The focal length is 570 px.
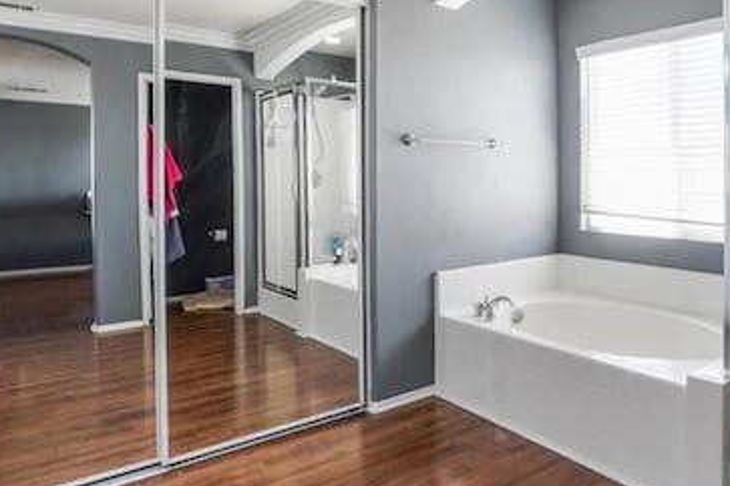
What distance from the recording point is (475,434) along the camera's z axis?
9.33 ft

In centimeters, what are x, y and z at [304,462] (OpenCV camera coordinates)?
(-24, 98, 271)

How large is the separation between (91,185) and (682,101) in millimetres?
3157

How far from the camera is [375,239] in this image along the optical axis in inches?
123

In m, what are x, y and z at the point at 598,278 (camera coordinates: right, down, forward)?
(1.56, 0.24, 3.57)

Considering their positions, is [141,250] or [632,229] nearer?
[141,250]

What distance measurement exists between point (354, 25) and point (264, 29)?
1.56 feet

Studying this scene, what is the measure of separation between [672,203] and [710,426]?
63.8 inches

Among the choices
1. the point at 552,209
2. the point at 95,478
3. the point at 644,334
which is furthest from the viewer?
the point at 552,209

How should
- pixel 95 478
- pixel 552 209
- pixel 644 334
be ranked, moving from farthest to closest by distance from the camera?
pixel 552 209 → pixel 644 334 → pixel 95 478

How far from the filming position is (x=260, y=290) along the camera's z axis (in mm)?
3366

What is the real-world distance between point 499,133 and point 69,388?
2.69m

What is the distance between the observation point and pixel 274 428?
304 centimetres

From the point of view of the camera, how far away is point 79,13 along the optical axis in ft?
8.86

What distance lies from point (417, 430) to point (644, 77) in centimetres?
247

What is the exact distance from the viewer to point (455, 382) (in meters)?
3.25

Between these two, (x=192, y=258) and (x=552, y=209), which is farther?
(x=552, y=209)

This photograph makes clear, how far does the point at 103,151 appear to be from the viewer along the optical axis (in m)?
2.85

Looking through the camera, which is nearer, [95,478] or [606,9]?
[95,478]

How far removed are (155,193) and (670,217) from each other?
2.81 metres

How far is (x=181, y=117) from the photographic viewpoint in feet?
9.39

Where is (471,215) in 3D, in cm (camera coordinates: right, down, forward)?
(67, -17, 343)

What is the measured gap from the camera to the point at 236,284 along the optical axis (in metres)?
3.27
